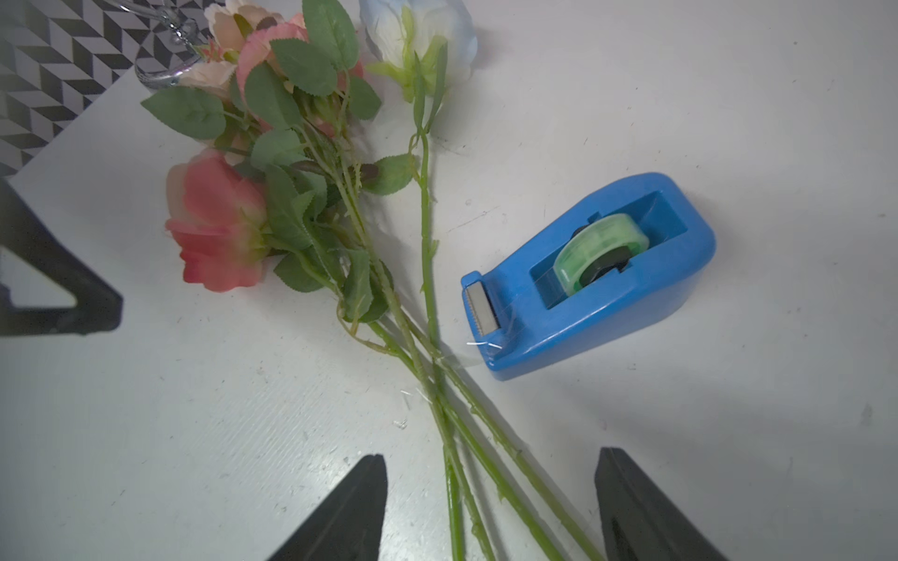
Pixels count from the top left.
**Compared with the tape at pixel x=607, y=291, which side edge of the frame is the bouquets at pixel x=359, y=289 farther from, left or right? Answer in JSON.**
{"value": "right"}

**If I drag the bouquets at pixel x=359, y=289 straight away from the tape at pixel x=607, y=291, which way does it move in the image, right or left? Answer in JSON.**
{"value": "left"}

